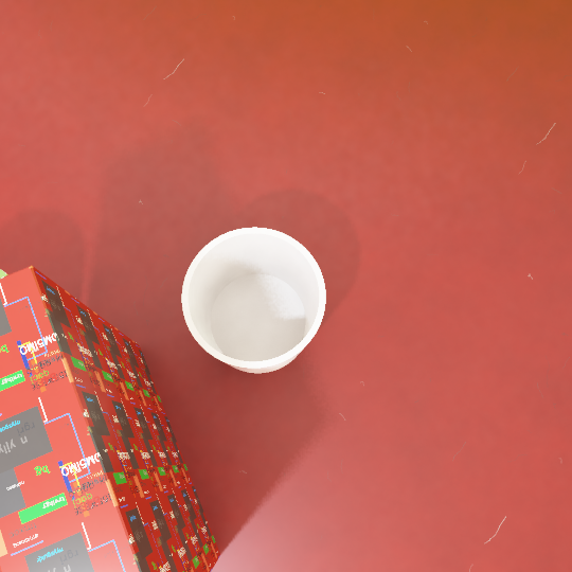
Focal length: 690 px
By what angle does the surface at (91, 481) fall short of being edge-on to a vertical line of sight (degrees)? 90
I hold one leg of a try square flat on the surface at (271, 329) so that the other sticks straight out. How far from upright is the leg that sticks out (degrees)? 0
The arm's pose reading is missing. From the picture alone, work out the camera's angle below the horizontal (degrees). 77
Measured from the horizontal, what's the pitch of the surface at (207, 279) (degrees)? 86
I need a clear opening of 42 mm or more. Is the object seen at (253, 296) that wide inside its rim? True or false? true
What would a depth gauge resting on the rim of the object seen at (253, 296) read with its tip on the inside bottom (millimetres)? 87
